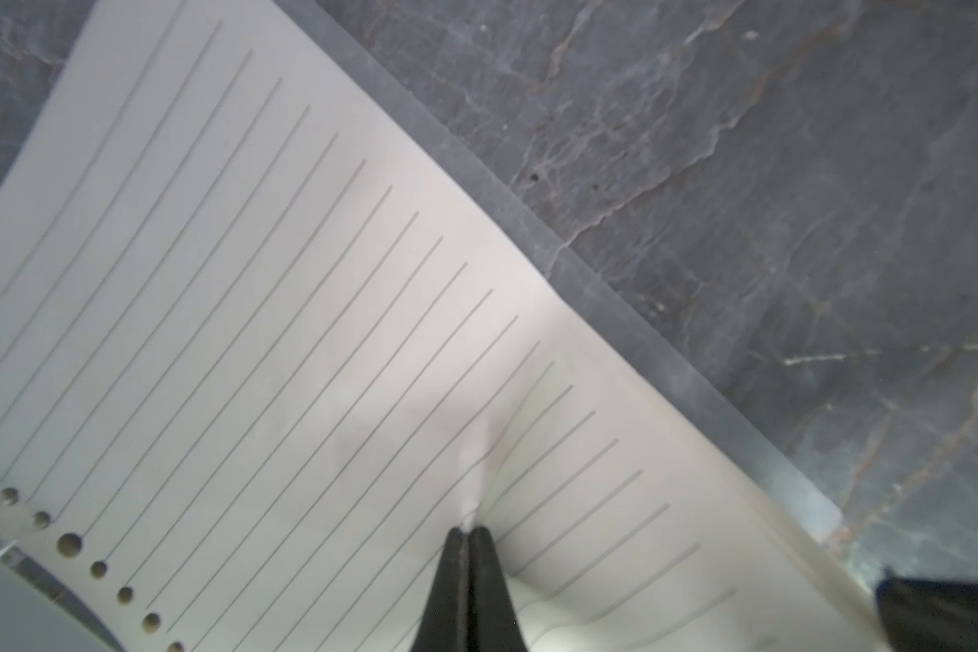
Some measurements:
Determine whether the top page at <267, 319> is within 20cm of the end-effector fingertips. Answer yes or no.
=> yes
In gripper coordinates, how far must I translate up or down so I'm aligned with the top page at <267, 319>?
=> up by 4.8cm
